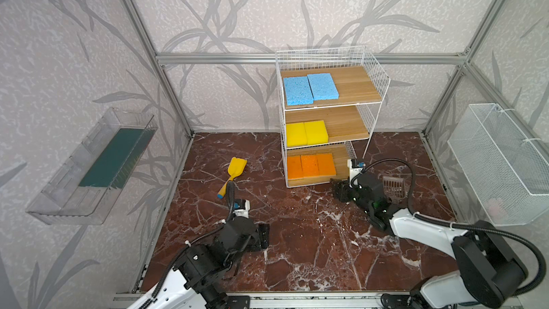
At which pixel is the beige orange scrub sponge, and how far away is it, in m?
(298, 166), 1.068 m
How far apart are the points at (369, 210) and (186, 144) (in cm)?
96.1
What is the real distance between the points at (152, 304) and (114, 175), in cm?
32.9
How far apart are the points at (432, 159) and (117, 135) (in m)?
1.249
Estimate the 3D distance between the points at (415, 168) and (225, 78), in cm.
90.9
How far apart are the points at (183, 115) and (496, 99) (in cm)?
124.5
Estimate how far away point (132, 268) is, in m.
0.846
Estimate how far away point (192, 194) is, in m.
1.018
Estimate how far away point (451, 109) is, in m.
1.102
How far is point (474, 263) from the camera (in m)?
0.441
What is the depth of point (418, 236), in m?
0.578
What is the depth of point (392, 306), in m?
0.752
